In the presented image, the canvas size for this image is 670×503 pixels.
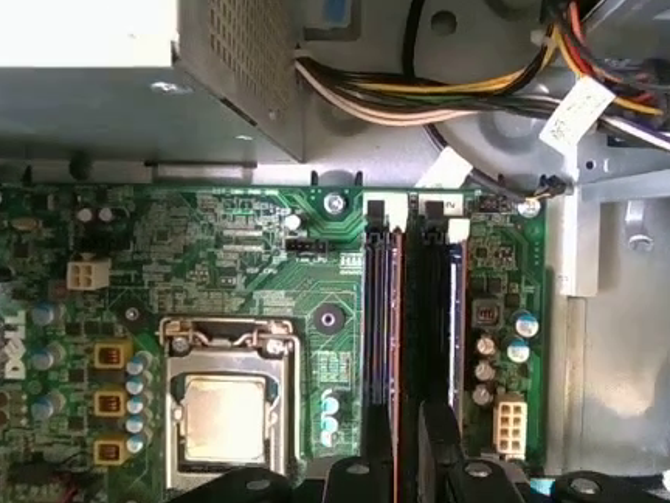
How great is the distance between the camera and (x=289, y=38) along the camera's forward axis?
19.8 cm

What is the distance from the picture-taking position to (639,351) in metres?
0.24

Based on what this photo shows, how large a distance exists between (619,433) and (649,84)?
13.7cm

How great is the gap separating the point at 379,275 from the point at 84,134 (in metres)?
0.11

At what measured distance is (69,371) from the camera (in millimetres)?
239

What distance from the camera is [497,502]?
0.332 feet

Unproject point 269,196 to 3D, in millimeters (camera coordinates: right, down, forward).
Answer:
(-25, -21, 232)

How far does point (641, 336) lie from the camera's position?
24.1cm

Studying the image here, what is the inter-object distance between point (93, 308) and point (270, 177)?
84 millimetres

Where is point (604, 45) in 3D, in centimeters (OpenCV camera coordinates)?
(8.8, -6.7, 19.5)

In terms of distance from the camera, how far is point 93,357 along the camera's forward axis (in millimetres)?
238

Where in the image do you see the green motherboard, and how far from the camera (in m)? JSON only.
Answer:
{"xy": [247, 250], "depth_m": 0.233}

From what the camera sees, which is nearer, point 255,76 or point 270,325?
point 255,76

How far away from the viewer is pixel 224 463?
23.3 centimetres

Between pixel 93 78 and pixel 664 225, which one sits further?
pixel 664 225

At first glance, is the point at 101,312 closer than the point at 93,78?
No

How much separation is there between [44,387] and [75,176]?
0.270 ft

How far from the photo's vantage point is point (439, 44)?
23.4 centimetres

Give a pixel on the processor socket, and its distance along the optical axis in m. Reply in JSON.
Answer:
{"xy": [228, 419], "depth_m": 0.232}
